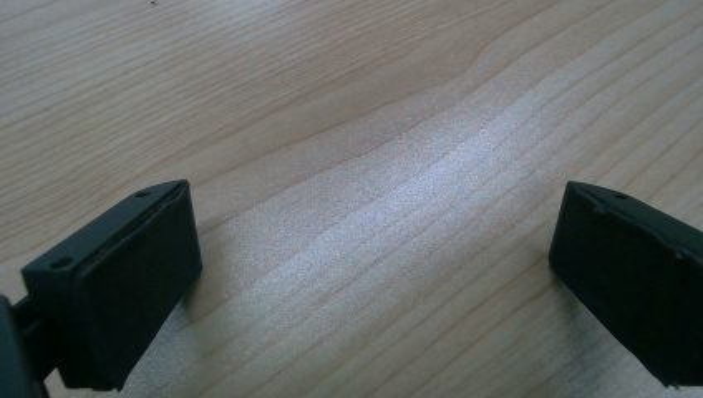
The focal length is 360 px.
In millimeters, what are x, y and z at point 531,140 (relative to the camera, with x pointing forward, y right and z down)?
(110, 56, -18)

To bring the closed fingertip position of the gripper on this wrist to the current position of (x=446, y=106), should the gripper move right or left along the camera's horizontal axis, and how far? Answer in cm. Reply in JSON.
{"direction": "right", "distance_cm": 2.0}

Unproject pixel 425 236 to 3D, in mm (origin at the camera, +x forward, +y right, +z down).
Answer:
(97, 20, 10)

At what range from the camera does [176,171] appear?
0.104 metres

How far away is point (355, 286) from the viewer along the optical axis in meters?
0.091

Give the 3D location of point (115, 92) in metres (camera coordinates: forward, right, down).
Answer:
(0.115, -0.075, -0.034)

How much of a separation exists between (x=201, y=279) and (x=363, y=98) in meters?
0.072

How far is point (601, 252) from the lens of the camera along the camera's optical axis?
0.071 m

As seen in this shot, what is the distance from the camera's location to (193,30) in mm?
126

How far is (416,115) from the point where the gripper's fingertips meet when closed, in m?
0.034

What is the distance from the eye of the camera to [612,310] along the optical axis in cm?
6.9

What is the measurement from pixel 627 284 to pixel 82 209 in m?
0.130

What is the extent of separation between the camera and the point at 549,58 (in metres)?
0.123

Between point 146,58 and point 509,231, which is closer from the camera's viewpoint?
point 509,231

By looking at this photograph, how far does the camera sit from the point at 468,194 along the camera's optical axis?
10.2 centimetres

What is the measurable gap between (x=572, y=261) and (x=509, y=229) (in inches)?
0.83

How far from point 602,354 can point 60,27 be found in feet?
0.638

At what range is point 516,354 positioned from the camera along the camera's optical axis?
0.086 meters

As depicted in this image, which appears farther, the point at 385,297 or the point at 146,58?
the point at 146,58

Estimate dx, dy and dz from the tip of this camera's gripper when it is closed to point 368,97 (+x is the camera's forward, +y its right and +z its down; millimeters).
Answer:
(3, -5, -39)

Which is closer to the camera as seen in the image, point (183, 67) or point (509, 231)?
point (509, 231)

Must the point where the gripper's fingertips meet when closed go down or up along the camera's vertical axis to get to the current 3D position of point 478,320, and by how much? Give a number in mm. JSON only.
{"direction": "down", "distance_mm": 24}

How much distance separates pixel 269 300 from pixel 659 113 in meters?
0.133

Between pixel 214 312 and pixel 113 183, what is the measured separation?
49 millimetres

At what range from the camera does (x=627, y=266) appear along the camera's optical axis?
0.065 m
